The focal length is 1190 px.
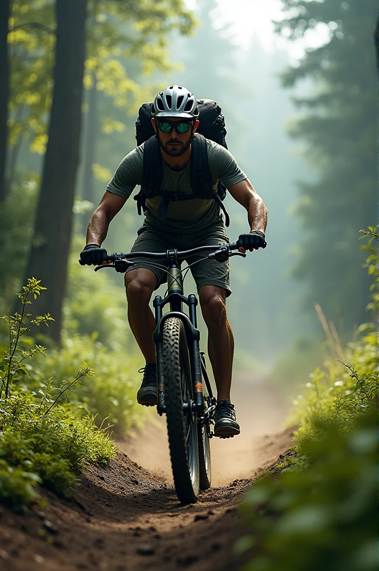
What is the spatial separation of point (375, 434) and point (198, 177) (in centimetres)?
562

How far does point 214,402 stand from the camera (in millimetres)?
9367

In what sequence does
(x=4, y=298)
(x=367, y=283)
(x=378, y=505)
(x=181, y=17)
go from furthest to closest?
1. (x=367, y=283)
2. (x=181, y=17)
3. (x=4, y=298)
4. (x=378, y=505)

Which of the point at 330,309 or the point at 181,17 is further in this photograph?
the point at 330,309

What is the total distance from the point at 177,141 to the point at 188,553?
171 inches

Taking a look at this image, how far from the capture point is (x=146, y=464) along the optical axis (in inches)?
520

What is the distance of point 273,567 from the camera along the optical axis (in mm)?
3365

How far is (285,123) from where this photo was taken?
47.3 m

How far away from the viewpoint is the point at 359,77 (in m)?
41.2

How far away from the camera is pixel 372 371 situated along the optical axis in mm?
11086

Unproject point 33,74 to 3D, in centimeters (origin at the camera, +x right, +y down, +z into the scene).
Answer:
(-372, -502, 2839)

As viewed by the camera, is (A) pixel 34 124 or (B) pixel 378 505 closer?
(B) pixel 378 505

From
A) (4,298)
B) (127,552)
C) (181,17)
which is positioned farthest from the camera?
(181,17)

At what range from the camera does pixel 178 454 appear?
7109 millimetres

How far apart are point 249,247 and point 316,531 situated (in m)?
4.81

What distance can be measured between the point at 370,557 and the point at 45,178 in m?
18.3

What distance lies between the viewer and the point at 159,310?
8.29m

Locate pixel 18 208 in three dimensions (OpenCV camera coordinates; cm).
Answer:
(-371, -167, 2580)

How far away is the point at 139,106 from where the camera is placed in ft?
117

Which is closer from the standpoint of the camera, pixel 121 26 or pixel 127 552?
pixel 127 552

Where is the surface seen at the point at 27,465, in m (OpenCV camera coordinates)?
(-0.90, 1.00, 6.63)

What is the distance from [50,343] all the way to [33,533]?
12696 mm

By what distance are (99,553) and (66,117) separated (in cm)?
1626
